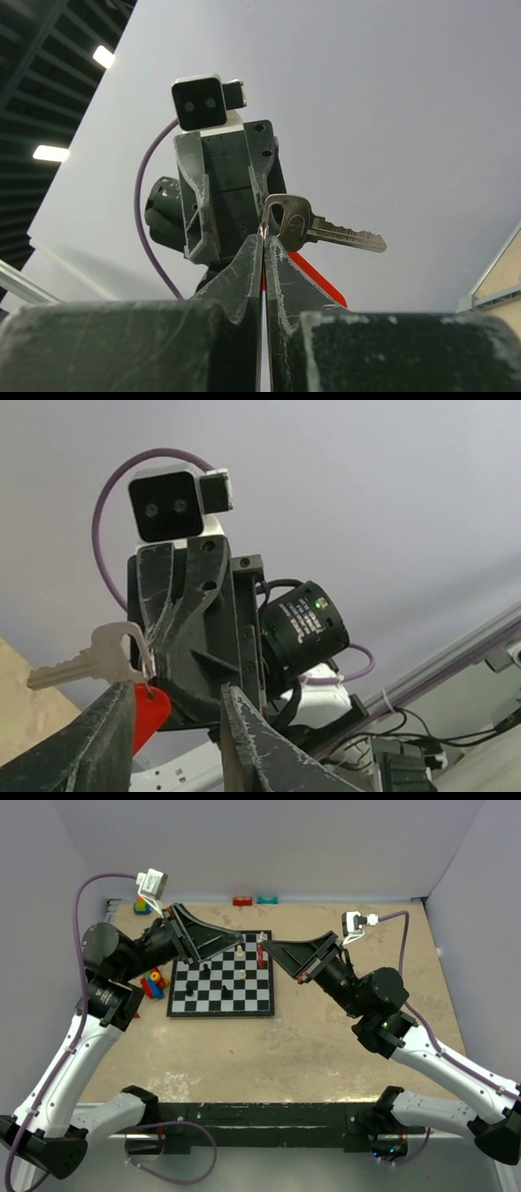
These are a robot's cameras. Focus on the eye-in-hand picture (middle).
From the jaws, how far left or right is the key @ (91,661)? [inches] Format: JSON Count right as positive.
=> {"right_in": -1.3}
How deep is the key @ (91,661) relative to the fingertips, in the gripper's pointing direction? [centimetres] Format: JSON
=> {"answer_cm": 2.8}
